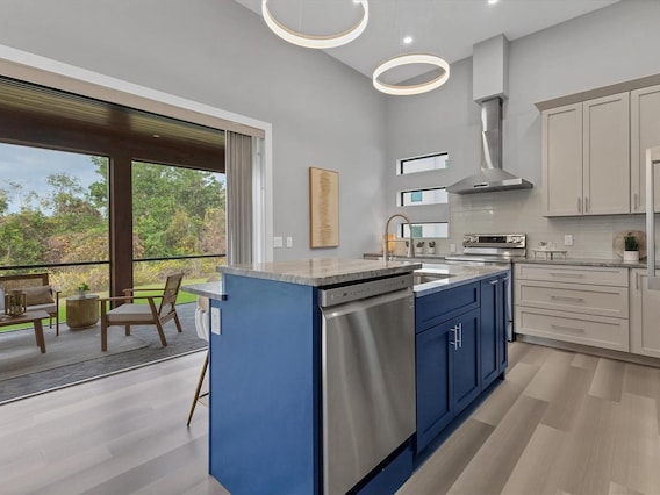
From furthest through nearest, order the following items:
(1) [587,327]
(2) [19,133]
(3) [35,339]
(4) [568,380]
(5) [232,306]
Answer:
(2) [19,133]
(3) [35,339]
(1) [587,327]
(4) [568,380]
(5) [232,306]

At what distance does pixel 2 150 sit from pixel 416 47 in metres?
5.87

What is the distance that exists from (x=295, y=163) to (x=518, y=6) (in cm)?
291

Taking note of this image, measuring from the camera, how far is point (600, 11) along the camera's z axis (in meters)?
3.54

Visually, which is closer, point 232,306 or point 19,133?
point 232,306

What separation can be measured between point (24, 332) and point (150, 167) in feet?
11.7

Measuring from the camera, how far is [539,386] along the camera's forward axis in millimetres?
2569

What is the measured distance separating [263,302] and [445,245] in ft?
13.0

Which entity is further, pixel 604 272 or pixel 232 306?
pixel 604 272

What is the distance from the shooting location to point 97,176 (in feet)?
19.1

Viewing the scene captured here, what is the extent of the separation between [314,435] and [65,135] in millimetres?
5909

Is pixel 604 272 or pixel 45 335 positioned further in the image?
pixel 45 335

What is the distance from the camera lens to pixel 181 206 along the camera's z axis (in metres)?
7.17

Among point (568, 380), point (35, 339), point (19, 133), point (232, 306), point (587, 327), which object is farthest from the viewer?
point (19, 133)

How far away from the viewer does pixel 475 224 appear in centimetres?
449

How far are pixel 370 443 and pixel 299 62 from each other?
406 centimetres

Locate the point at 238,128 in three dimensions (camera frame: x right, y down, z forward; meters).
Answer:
(-0.91, -1.20, 3.47)

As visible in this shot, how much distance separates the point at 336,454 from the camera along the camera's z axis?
125cm

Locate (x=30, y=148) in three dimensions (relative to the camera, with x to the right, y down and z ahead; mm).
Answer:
(-4317, -1439, 5092)

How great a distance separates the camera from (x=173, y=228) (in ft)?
23.0

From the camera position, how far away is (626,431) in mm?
1935

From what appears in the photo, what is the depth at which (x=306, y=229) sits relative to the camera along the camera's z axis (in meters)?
4.18

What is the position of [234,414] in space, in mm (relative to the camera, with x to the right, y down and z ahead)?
(-426, 747, 1541)
